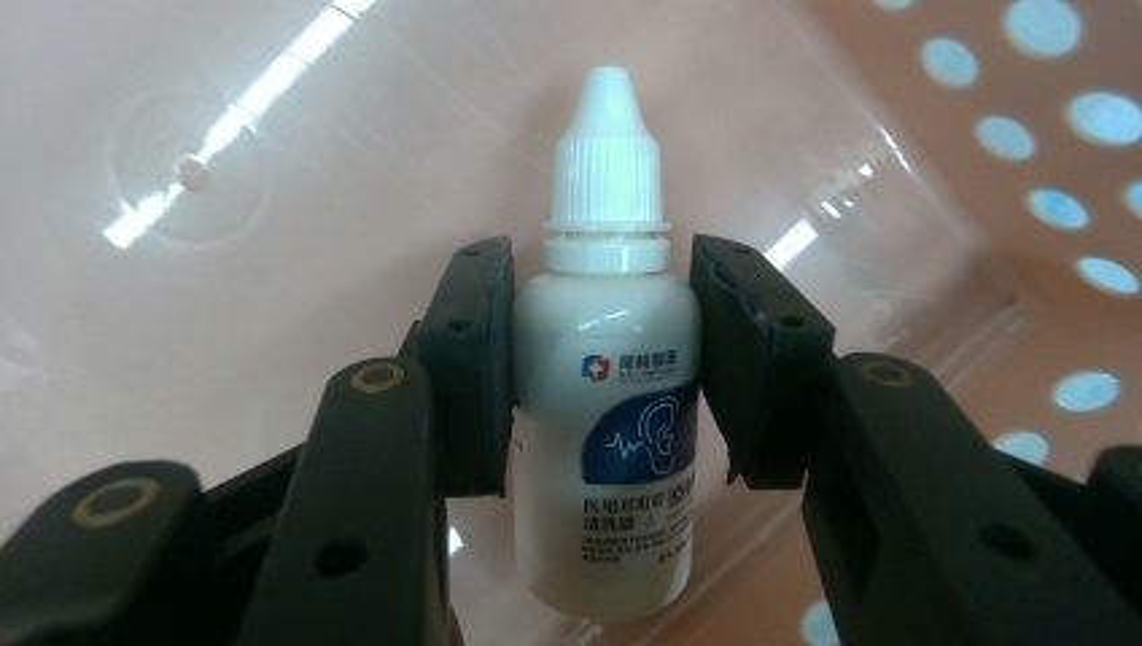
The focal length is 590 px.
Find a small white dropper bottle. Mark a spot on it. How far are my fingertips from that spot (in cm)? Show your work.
Where the fingertips would meet: at (597, 298), depth ≈ 10.8 cm
Small white dropper bottle: at (607, 405), depth ≈ 8.2 cm
Ahead = object depth − fingertip depth = 8.2 − 10.8 = -2.6 cm
Right of the fingertips ≈ 0.0 cm
Down from the fingertips ≈ 1.6 cm
Distance = √(ahead² + right² + down²) = √((-2.6)² + 0.0² + 1.6²) = 3.1 cm
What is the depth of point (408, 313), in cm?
10.9
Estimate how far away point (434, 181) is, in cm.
10.5
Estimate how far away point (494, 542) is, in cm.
12.3
